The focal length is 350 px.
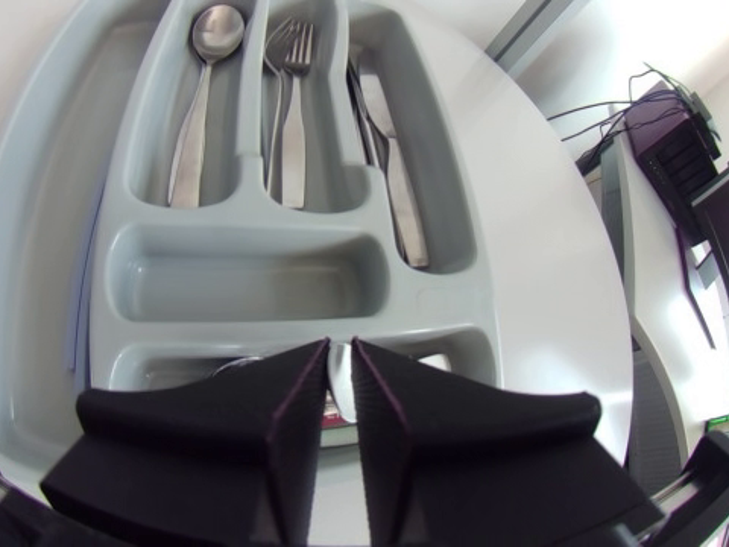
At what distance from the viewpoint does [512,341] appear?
244 millimetres

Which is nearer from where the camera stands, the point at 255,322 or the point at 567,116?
the point at 255,322

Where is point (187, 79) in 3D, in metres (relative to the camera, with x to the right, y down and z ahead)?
(-0.128, -0.141, 0.200)

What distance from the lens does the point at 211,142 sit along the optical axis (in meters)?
0.192

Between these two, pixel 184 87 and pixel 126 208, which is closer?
pixel 126 208

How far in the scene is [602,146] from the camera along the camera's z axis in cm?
75.5

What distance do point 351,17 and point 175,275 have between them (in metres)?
0.265

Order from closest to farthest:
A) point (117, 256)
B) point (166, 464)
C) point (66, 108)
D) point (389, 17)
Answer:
point (166, 464) → point (117, 256) → point (66, 108) → point (389, 17)

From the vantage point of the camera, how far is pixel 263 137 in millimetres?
206

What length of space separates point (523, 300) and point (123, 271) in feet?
0.898

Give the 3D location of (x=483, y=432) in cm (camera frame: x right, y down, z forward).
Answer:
(1.5, 2.0, 3.9)

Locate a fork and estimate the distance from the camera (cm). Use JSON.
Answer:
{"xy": [295, 140], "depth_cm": 21.7}

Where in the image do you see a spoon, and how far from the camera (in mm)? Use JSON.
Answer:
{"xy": [201, 91], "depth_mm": 195}

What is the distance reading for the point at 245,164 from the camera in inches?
5.89

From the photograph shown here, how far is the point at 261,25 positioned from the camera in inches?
7.62

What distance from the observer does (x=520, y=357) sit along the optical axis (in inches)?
9.51

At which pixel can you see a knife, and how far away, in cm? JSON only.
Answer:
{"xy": [389, 152], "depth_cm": 24.3}

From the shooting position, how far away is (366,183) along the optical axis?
175 millimetres

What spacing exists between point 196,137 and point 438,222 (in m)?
0.163

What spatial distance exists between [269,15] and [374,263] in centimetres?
23.3
